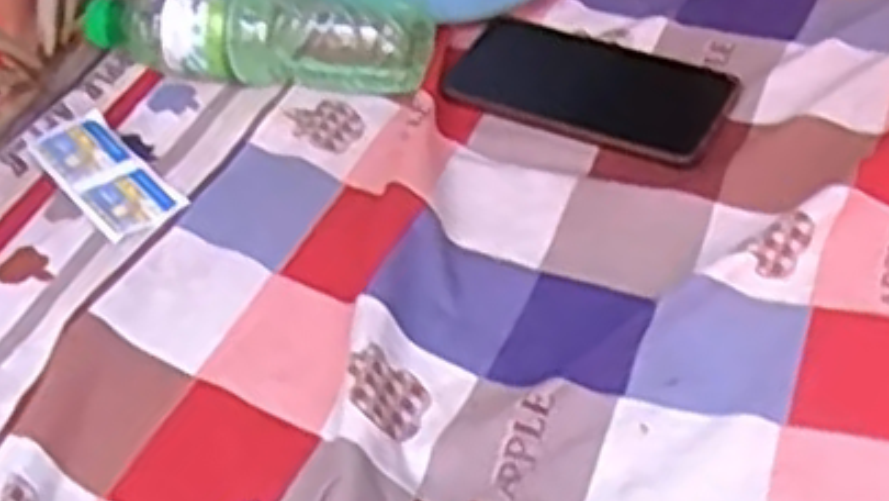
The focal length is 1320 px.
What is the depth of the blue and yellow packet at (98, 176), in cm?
76.2
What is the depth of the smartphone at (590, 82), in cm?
79.1
